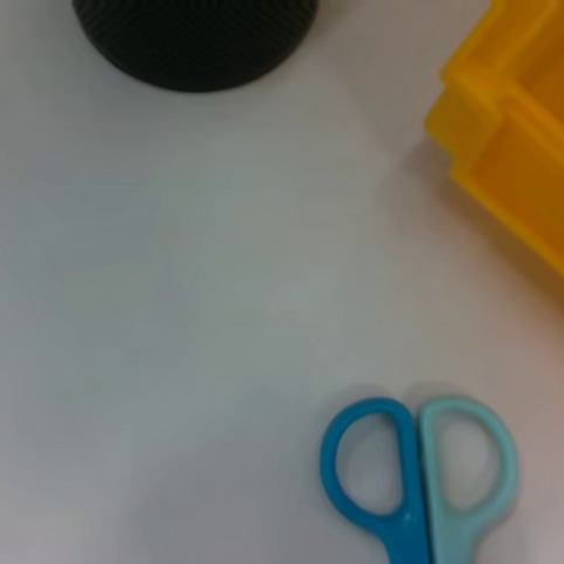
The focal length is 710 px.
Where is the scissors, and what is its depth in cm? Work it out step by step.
Location: (428, 531)
Edges: (322, 479), (518, 479)
Size in pixels = 518 - 322 = 196 px
Real size ~ 5.3 cm
Distance from the camera = focal length * real size / size in pixels = 710 * 5.3 / 196 = 19.2 cm
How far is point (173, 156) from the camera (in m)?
0.22
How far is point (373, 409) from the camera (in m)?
0.20
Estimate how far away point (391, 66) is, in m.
0.23
